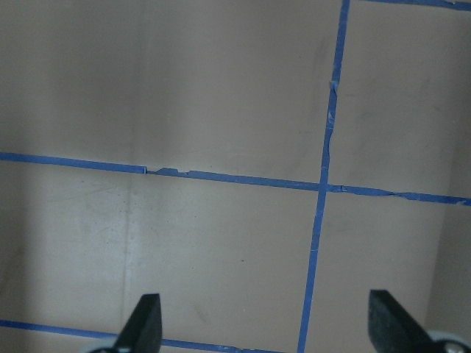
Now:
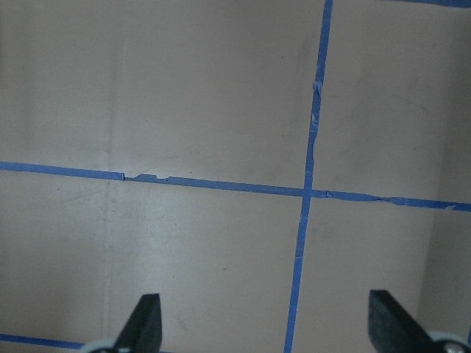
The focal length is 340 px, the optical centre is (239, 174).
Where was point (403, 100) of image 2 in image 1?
[416, 99]
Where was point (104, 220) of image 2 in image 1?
[126, 212]
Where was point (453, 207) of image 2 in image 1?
[463, 203]
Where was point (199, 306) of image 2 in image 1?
[217, 296]
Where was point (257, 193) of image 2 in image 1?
[275, 187]
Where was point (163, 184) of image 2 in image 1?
[183, 178]
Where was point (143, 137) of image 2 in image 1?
[165, 132]
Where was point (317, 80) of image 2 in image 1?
[333, 79]
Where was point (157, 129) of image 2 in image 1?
[179, 124]
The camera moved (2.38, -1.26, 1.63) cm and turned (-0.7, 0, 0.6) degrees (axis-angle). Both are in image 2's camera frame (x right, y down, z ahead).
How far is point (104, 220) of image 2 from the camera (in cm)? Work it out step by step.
Match in image 1: (126, 212)
Lens distortion: small
Without the rotation = (126, 212) rotated by (0.7, 0, -0.6) degrees = (127, 209)
Disparity in x = 127 − 104 = 23 px
Pixels from centre = 127 − 239 = -112 px
Depth = (focal length × move right − pixels from centre × move ahead) ÷ disparity = (340 × 2.38 − (-112) × 1.63) ÷ 23 = (809.2 − (-182.56)) ÷ 23 = 991.76 ÷ 23 = 43.1 cm
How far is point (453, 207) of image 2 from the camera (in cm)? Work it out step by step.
Match in image 1: (463, 203)
Lens distortion: small
Without the rotation = (463, 203) rotated by (0.7, 0, -0.6) degrees = (463, 196)
Disparity in y = 196 − 207 = -11 px
Pixels from centre = 196 − 174 = 22 px
Depth = (focal length × move down − pixels from centre × move ahead) ÷ disparity = (340 × (-1.26) − 22 × 1.63) ÷ (-11) = (-428.4 − 35.86) ÷ (-11) = -464.26 ÷ (-11) = 42.2 cm
